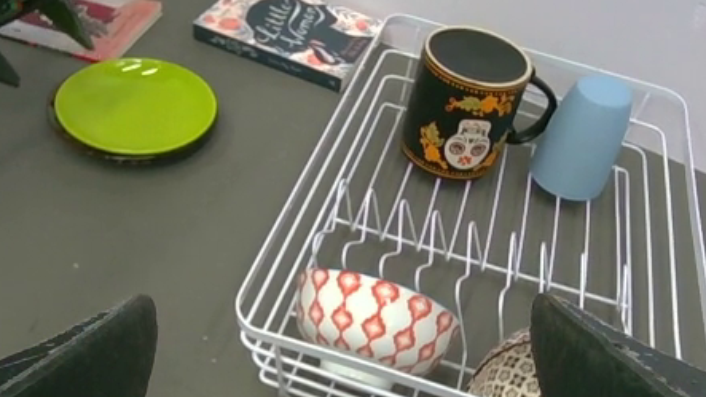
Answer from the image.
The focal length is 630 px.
Question: Sweeping a ruler's edge bottom-to-top across the picture, which object does it meet first, the pale blue cup or the black mug?
Answer: the pale blue cup

Question: Where, right or left, would the beige patterned bowl at pixel <505, 380> be in a top-bottom flipped copy of the picture?
Answer: right

Question: To get the pale blue cup more centred, should the arm rotate the camera a bit left?
Answer: no

